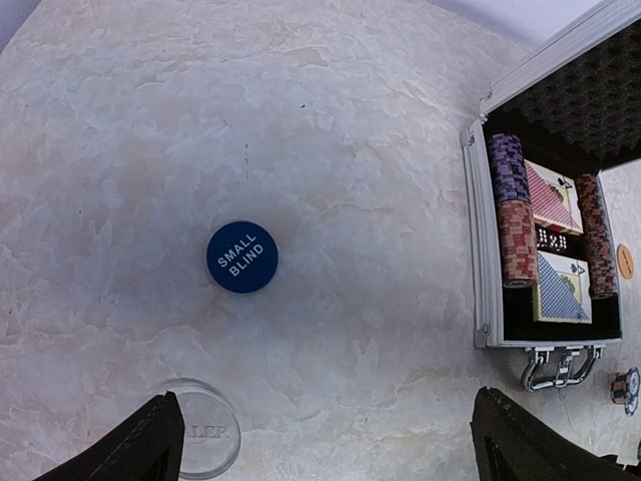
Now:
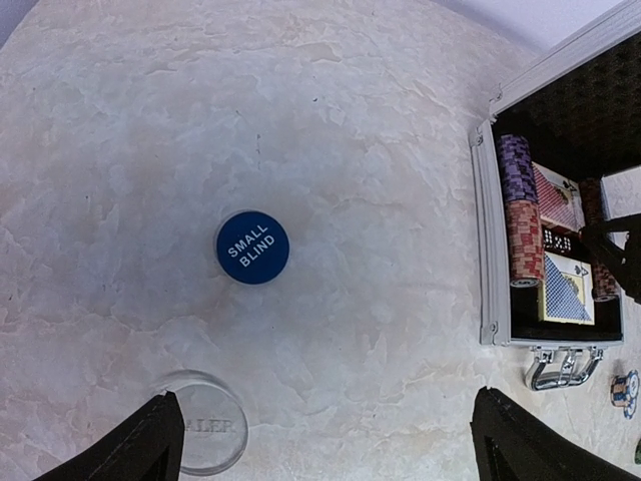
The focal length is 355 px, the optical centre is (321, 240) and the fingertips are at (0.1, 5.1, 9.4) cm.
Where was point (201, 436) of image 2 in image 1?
[197, 442]
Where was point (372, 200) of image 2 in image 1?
[361, 206]
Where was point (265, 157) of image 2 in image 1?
[253, 166]
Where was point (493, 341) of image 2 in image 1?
[486, 343]
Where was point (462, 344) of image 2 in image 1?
[455, 347]
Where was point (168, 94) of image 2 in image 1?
[157, 106]
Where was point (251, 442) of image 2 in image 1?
[245, 447]
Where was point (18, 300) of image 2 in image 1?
[18, 313]
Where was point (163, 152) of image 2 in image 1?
[153, 165]
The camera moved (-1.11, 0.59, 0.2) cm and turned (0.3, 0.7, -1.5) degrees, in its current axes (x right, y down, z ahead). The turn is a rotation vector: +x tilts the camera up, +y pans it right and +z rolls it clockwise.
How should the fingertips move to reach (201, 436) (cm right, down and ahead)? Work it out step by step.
Same point in image 1: (197, 442)
Lens distortion: too large to triangulate
Depth ≈ 18.6 cm
Right of the camera ≈ -7.3 cm
Down from the camera ≈ 12.0 cm
From the fingertips = (right, down, depth) − fingertips = (-7.3, 12.0, 18.6) − (0.1, 5.1, 9.4) = (-7.4, 6.9, 9.2) cm
Between the fingers? no
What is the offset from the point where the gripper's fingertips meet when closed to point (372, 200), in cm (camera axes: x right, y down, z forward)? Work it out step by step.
Same point in image 1: (361, 206)
Lens distortion: small
Without the rotation = (361, 206) rotated by (-0.3, -0.7, 1.5) degrees = (357, 209)
Parallax in x = 357 − 372 = -15 px
Pixels from centre = 357 − 321 = 36 px
Depth = (focal length × move right − pixels from centre × move ahead) / parallax = (355 × (-1.11) − 36 × 0.2) / (-15) = (-394.05 − 7.2) / (-15) = -401.25 / (-15) = 26.8 cm
Right of the camera = (x − centre x) × depth / focal length = (372 − 321) × 26.8 / 355 = 3.9 cm
Down from the camera = (y − centre y) × depth / focal length = (200 − 240) × 26.8 / 355 = -3.0 cm
From the fingertips = (right, down, depth) − fingertips = (3.9, -3.0, 26.8) − (0.1, 5.1, 9.4) = (3.8, -8.1, 17.4) cm
Between the fingers? no
